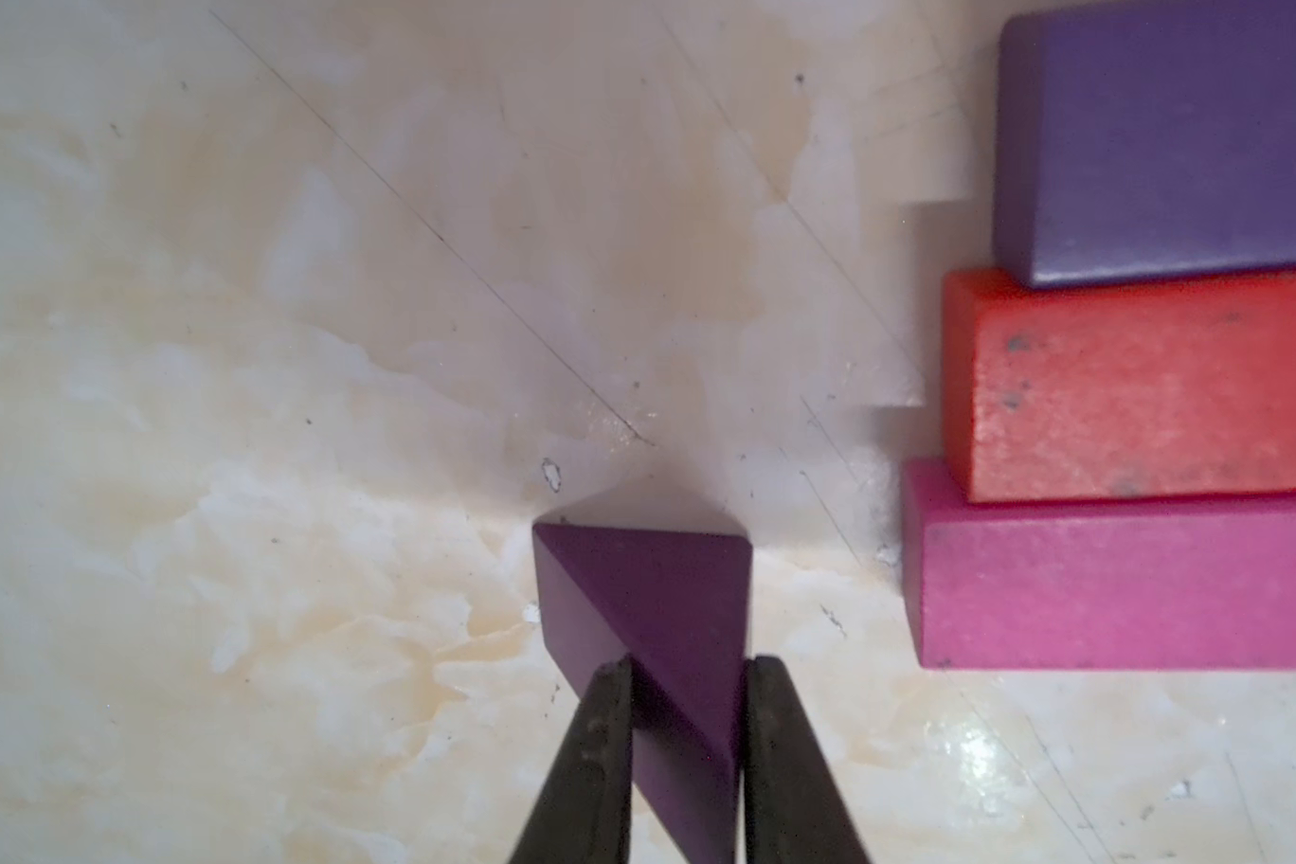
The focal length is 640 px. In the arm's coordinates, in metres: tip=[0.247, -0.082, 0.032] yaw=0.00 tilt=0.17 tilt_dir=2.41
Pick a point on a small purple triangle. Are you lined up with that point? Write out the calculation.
Small purple triangle: pixel (649, 613)
Where the gripper would land: (675, 700)
Error right in the image ≈ -0.005 m
Error up in the image ≈ 0.009 m
Image right, in the arm's axes = (cos(yaw), sin(yaw)) = (cos(0.00), sin(0.00)) = (1.000, 0.000)
Image up, in the arm's axes = (-sin(yaw), cos(yaw)) = (0.000, 1.000)
Move = error right × image right + error up × image up = -0.005 × (1.000, 0.000) + 0.009 × (0.000, 1.000) = (-0.005, 0.009) m
Target = tip + move = (0.247, -0.082) + (-0.005, 0.009) = (0.242, -0.073) m
Length of the move = √((-0.005)² + 0.009²) = 0.010 m
Lined up (within 0.02 m)? 0.010 < 0.02, so yes
